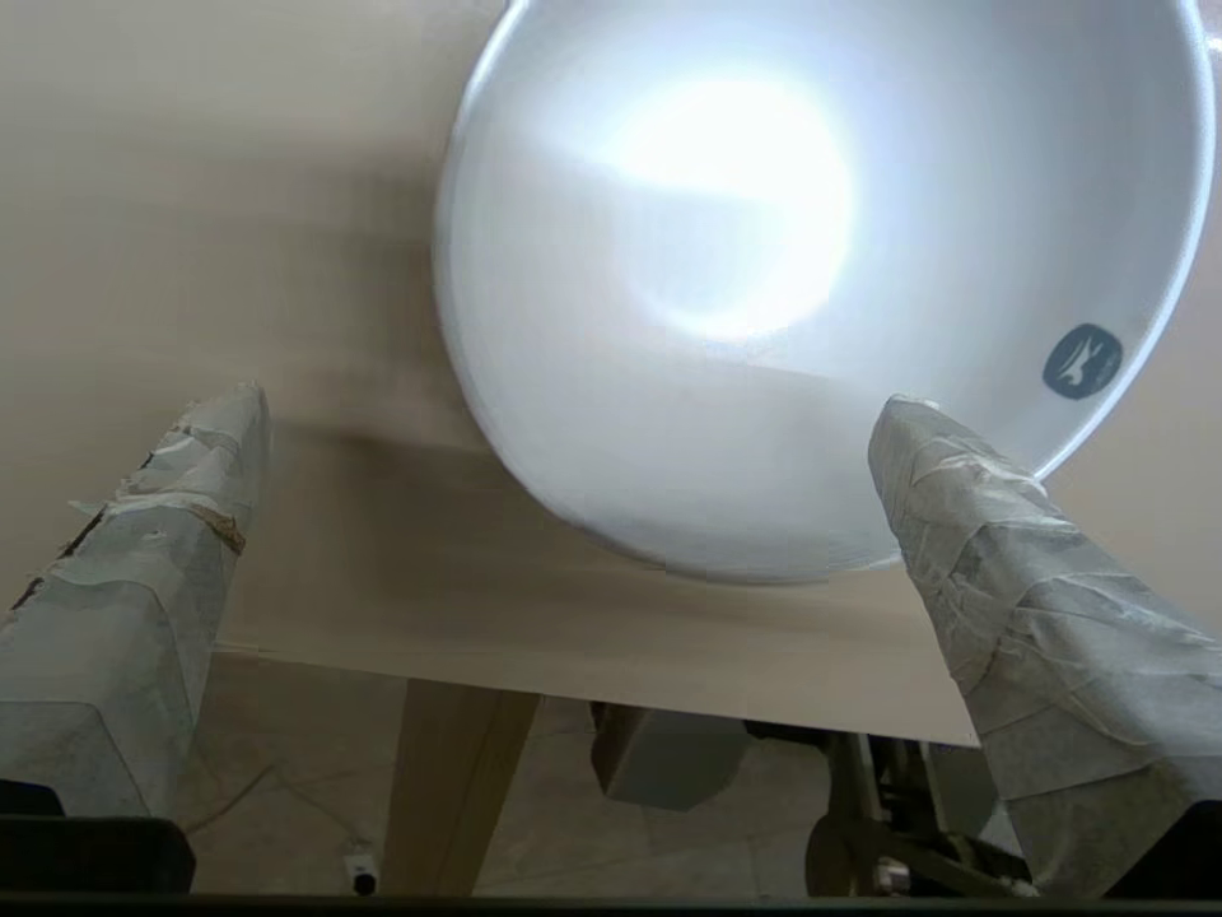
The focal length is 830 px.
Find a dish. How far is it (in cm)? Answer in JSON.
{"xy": [808, 255], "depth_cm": 17.6}
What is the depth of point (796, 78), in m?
0.163
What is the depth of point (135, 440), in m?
0.201
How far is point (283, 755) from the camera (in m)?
1.393
